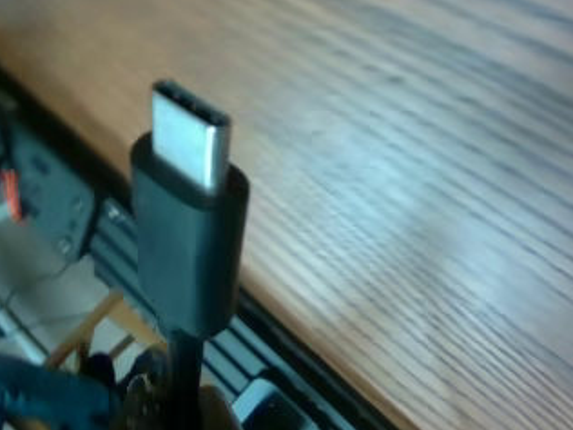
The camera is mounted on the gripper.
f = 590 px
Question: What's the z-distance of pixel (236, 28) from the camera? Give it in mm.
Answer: The z-distance from the camera to pixel (236, 28) is 258 mm.

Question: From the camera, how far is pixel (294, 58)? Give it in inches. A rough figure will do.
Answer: From the viewpoint of this photo, pixel (294, 58) is 10 in away.

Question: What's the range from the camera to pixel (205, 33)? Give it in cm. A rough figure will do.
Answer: The camera is separated from pixel (205, 33) by 27 cm.

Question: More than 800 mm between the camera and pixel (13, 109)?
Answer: Nope

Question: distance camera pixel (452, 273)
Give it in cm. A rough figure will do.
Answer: Along the camera's viewing axis, pixel (452, 273) is 26 cm out.

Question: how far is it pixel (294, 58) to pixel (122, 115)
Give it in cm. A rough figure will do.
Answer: distance from pixel (294, 58) to pixel (122, 115) is roughly 12 cm

